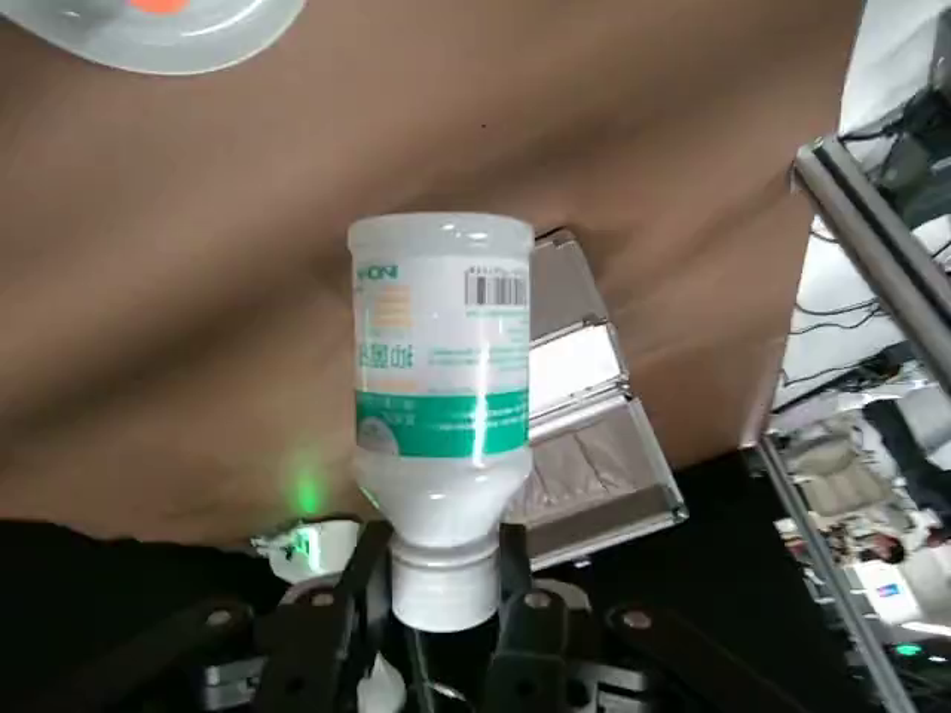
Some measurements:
Q1. Edge to edge, how wide is the teal-green label seen at (418, 427)? Tell me briefly.
A1. About 1.3 cm, judging by the image.

Q2. I need the actual distance from the teal-green label seen at (418, 427) to the white plate seen at (210, 36), not the on-screen one. Answer in a sentence.
A2. The distance is about 32.5 cm.

Q3. The teal-green label seen at (418, 427) — real length? Tell me briefly.
A3. 4.0 cm end to end.

Q4. At what distance from the camera does the white plate seen at (210, 36) appear? Answer in a sentence.
A4. It's roughly 33.4 cm from the lens.

